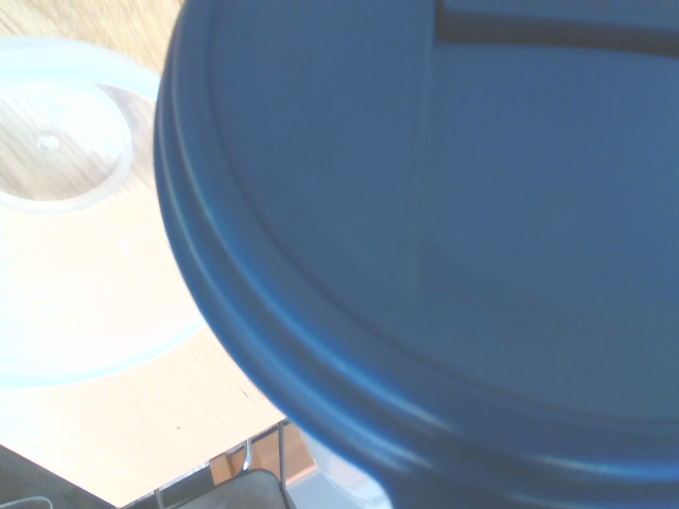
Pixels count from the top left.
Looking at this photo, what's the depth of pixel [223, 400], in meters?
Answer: 0.566 m
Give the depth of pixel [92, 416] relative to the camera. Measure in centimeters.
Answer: 51.6 cm
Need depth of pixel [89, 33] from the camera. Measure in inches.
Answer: 11.9 in
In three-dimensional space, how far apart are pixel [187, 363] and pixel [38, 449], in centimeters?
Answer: 14.1 cm
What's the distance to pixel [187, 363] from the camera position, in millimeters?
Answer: 512 mm
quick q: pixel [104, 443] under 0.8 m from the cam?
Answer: yes
